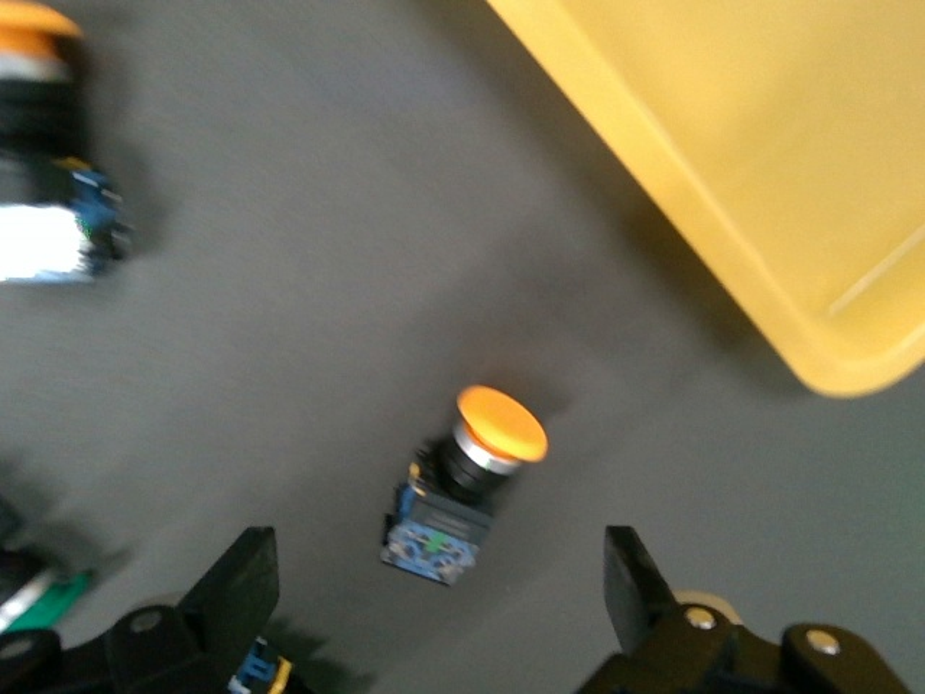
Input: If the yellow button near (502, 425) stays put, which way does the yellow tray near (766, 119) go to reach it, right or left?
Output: left
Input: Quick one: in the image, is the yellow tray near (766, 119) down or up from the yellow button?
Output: up
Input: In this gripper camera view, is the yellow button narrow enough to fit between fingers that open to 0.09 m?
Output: yes
